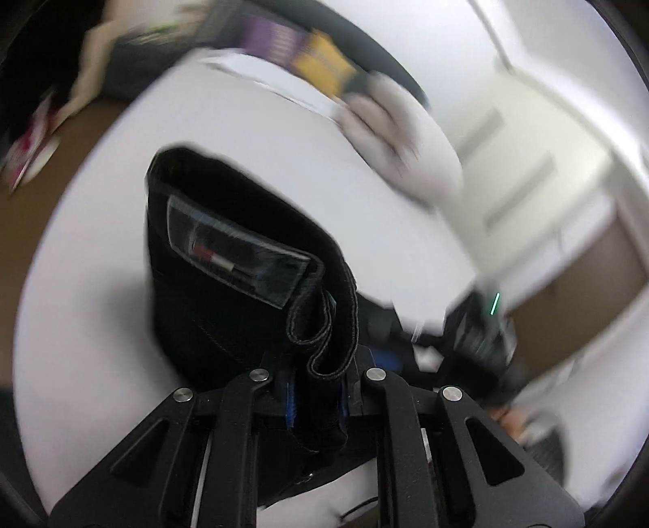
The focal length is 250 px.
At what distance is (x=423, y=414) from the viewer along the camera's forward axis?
0.205 ft

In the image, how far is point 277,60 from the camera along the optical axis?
3.741 ft

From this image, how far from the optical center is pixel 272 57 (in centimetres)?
112.2

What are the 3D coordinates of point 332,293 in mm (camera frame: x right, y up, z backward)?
(5, -9, -94)

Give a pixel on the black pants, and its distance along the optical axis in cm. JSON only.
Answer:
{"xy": [227, 284], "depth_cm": 11.3}

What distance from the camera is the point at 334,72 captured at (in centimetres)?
134.5

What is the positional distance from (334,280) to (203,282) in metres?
0.070

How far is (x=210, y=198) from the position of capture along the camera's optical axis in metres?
0.103

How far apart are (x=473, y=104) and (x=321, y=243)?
2.932 meters

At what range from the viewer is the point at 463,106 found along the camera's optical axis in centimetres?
185.1

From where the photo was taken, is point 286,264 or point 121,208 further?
point 121,208

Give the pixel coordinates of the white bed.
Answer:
(102, 345)

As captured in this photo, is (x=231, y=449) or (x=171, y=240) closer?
(x=231, y=449)

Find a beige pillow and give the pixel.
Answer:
(402, 134)

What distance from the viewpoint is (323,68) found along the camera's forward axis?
4.261ft

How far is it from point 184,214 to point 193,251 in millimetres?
19

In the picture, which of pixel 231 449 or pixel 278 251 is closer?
pixel 231 449

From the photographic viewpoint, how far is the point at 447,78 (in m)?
1.594

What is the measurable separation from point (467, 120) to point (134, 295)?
301.0 cm

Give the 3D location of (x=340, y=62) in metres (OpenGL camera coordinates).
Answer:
(0.152, 1.477, -1.323)
